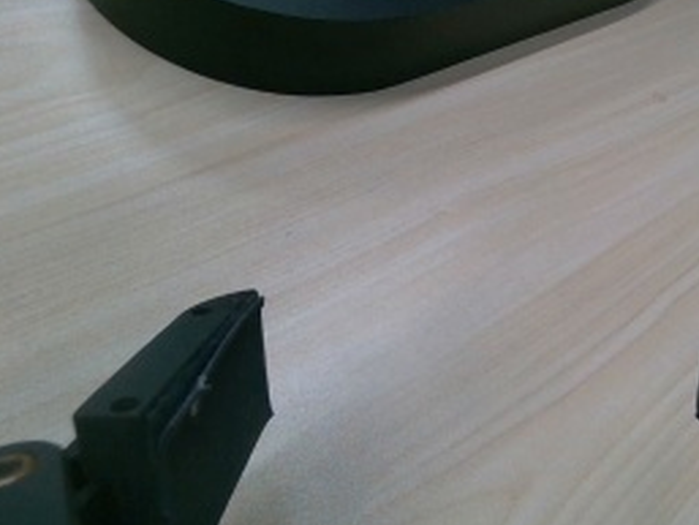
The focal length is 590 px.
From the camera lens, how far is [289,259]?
0.166 m

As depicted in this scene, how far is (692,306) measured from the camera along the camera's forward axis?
17.9 centimetres

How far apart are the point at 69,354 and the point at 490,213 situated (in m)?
0.123

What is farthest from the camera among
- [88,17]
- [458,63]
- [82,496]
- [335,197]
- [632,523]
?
[458,63]

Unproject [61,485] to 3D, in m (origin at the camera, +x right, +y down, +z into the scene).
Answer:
(-0.029, 0.023, 0.064)

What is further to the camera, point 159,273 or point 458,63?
point 458,63

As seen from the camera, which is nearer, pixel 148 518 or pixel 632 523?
pixel 148 518

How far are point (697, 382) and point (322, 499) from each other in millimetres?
115

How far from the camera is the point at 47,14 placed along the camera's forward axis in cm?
20.1

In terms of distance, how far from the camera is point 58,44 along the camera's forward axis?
0.195 m

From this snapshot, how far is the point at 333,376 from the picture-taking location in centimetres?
14.9

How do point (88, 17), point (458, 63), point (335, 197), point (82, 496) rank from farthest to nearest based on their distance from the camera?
point (458, 63)
point (88, 17)
point (335, 197)
point (82, 496)

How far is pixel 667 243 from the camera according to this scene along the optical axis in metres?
0.192

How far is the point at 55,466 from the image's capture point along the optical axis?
2.64 inches

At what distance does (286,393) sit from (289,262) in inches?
1.48

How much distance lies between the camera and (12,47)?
191mm

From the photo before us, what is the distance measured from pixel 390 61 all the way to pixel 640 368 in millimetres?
127

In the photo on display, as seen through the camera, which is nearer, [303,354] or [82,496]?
[82,496]

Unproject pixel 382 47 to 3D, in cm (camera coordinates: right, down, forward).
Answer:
(1.1, -6.9, 19.3)

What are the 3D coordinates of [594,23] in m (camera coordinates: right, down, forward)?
(0.111, -0.108, 0.258)

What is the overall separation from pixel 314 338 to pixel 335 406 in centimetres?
1.9

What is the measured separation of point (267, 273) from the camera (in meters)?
0.163

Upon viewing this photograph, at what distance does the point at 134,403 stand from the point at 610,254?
0.526ft
